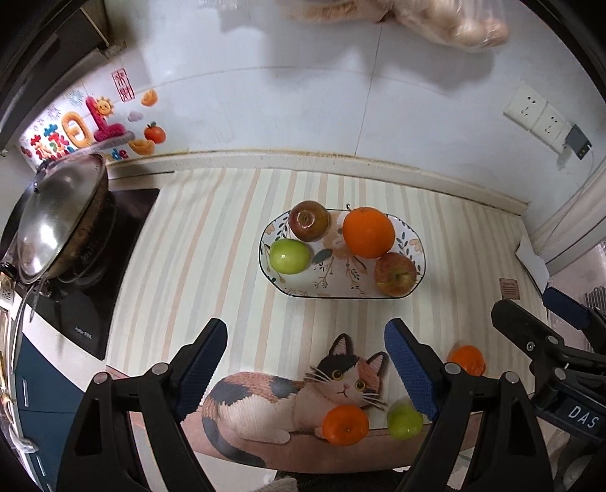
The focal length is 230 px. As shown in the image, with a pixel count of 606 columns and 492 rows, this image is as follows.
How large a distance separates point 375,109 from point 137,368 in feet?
2.003

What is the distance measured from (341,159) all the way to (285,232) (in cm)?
19.4

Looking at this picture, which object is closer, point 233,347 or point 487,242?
point 233,347

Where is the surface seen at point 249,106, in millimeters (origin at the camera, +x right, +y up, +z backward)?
(-99, 271, -347)

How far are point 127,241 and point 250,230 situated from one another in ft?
0.929

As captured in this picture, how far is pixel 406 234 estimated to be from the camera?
1.268ft

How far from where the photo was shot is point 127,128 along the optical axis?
36.2cm

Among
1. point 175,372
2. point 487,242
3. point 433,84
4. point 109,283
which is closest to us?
point 175,372

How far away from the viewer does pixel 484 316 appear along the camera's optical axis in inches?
13.32

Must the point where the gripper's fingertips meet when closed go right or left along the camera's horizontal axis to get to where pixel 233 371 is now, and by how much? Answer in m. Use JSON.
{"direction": "left", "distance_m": 0.105}

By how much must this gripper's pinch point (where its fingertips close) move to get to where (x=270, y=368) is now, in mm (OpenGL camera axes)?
(-49, -128, -178)

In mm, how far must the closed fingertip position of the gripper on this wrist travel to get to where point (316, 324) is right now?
220

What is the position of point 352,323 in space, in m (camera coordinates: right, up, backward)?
(0.073, -0.103, -0.340)

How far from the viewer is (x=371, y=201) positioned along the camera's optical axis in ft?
1.456

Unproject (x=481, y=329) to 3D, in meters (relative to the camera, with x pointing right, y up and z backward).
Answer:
(0.335, -0.137, -0.328)

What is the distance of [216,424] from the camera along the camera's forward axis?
0.263m

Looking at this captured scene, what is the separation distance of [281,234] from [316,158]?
180mm

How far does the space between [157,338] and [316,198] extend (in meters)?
0.390

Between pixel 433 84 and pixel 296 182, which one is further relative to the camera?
pixel 296 182

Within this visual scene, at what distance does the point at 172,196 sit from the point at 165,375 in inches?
19.07

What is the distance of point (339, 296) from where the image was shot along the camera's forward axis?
33.5 centimetres

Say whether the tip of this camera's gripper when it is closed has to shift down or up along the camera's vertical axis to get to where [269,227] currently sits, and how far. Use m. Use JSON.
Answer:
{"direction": "up", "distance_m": 0.083}

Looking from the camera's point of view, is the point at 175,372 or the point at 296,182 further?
the point at 296,182

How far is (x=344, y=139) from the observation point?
40.2 centimetres

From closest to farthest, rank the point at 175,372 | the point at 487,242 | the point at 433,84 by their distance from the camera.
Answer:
the point at 175,372, the point at 433,84, the point at 487,242

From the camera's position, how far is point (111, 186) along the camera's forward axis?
0.472 m

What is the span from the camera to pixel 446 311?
1.135ft
